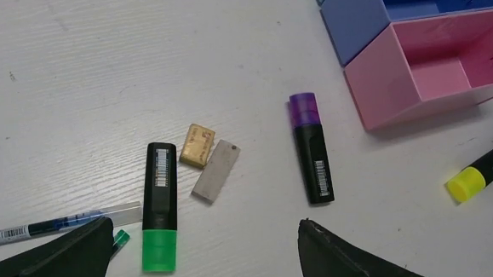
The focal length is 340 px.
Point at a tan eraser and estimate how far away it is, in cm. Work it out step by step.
Position in the image: (196, 144)
Edges: (191, 165), (204, 127)
Size in the image = √((204 - 191)² + (165 - 127)²) = 40 px
Physical size ≈ 3.5 cm
Depth = focal length × physical size / size in the image = 340 × 3.5 / 40 = 29.8 cm
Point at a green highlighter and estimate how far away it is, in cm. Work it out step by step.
Position in the image: (159, 207)
Edges: (158, 273), (161, 143)
Size in the image = √((161 - 158)² + (273 - 143)²) = 130 px
Physical size ≈ 10.4 cm
Depth = focal length × physical size / size in the image = 340 × 10.4 / 130 = 27.2 cm
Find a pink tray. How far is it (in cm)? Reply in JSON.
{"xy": [383, 75], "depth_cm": 29.9}
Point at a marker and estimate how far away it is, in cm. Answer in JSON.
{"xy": [312, 152], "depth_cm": 30.5}
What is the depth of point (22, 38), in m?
0.279
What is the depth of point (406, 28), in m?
0.295
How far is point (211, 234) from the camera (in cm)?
28.3
